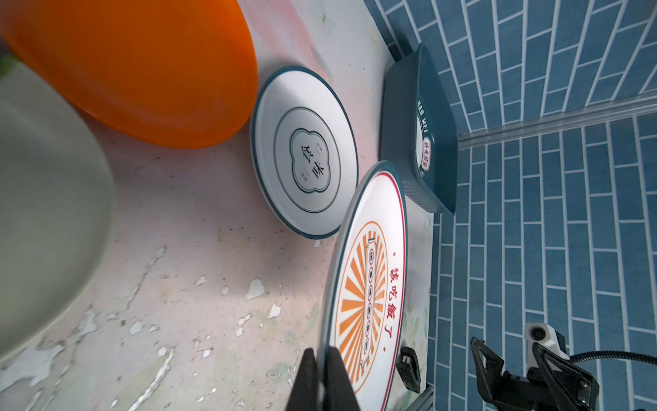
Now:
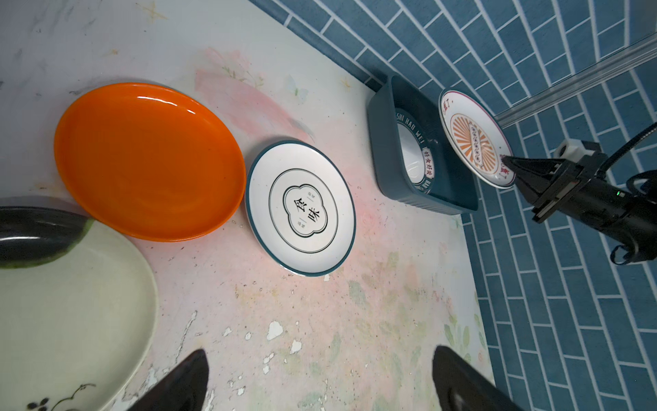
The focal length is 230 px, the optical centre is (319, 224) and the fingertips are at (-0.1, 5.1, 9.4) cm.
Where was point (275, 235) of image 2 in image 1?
[276, 180]
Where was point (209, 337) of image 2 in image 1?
[177, 283]
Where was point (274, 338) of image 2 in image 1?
[254, 298]
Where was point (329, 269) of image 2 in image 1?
[323, 235]
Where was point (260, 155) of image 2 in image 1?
[277, 75]
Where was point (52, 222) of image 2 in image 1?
out of view
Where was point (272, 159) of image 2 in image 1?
[288, 87]
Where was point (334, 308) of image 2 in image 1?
[319, 277]
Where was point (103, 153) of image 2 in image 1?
out of view
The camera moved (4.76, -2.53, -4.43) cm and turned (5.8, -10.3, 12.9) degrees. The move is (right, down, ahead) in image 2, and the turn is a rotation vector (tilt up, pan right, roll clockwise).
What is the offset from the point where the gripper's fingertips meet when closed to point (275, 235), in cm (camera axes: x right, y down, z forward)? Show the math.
In image 1: (276, 180)
Lens distortion: small
With the camera's turn undone = (276, 180) rotated by (-5.8, 10.3, -12.9) degrees = (312, 210)
Shift in x = 312 − 275 = 37 px
Pixels from centre = 312 − 319 = -7 px
Depth = (focal length × move right − pixels from centre × move ahead) / shift = (230 × 4.76 − (-7) × (-4.43)) / 37 = (1094.8 − 31.01) / 37 = 1063.79 / 37 = 28.8 cm
Right of the camera = (x − centre x) × depth / focal length = (275 − 319) × 28.8 / 230 = -5.5 cm
Down from the camera = (y − centre y) × depth / focal length = (235 − 224) × 28.8 / 230 = 1.4 cm
Offset = (right, down, depth) − fingertips = (-5.5, 1.4, 28.8) − (-0.1, 5.1, 9.4) = (-5.4, -3.7, 19.4) cm
If I closed now, would that point be between the fingertips? no
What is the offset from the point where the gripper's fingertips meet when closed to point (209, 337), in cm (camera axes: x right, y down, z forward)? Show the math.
In image 1: (177, 283)
Lens distortion: small
With the camera's turn undone = (177, 283) rotated by (-5.8, 10.3, -12.9) degrees = (243, 327)
Shift in x = 243 − 209 = 34 px
Pixels from centre = 243 − 319 = -76 px
Depth = (focal length × move right − pixels from centre × move ahead) / shift = (230 × 4.76 − (-76) × (-4.43)) / 34 = (1094.8 − 336.68) / 34 = 758.12 / 34 = 22.3 cm
Right of the camera ≈ -10.7 cm
Down from the camera ≈ 10.2 cm
Offset = (right, down, depth) − fingertips = (-10.7, 10.2, 22.3) − (-0.1, 5.1, 9.4) = (-10.6, 5.1, 12.9) cm
If I closed now, would that point be between the fingertips? no
